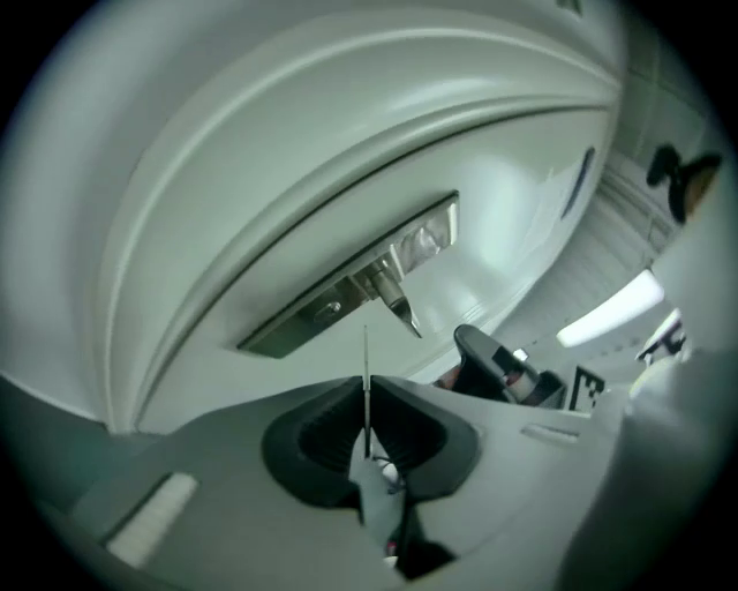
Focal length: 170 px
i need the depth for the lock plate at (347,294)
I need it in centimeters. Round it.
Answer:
approx. 19 cm
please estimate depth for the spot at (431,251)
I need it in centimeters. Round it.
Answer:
approx. 20 cm
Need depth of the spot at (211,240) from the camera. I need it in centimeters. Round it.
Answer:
approx. 10 cm
